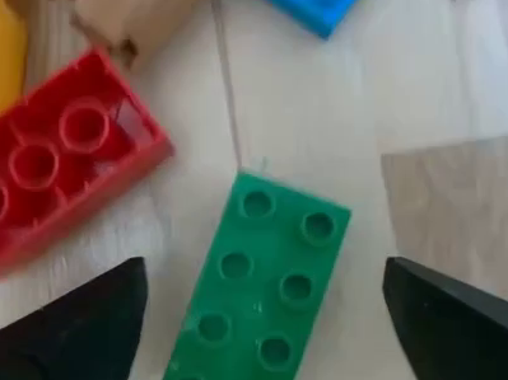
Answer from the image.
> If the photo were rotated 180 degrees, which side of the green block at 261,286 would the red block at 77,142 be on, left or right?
Right
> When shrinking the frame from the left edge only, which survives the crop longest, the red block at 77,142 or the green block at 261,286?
The green block
